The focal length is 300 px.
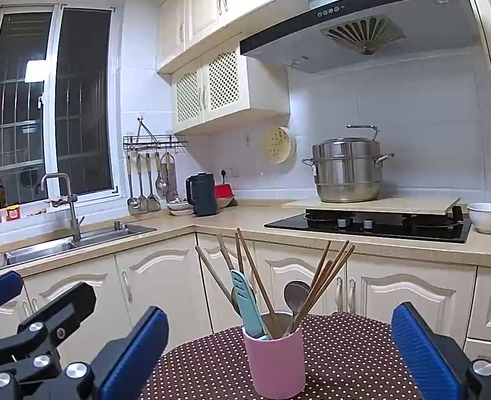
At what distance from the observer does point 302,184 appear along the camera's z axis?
1.655m

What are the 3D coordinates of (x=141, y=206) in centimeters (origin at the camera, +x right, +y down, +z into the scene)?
(-65.5, 3.0, 182.2)

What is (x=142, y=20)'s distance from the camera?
176.3 centimetres

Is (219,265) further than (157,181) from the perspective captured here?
No

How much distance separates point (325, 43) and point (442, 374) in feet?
4.338

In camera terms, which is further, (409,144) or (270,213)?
(270,213)

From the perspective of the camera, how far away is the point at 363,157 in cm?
104.3

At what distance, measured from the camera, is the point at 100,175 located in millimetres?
1758

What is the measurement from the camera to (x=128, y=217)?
177.3cm

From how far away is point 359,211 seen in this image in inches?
38.12

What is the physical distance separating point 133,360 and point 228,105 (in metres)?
1.566

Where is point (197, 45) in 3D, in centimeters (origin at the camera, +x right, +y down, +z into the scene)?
(-28.8, -87.6, 153.9)

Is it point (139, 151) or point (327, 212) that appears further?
point (139, 151)

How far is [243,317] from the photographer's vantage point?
383 mm

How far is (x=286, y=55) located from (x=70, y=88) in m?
1.327

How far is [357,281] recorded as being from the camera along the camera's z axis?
0.848 metres

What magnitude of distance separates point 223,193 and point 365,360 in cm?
161.0
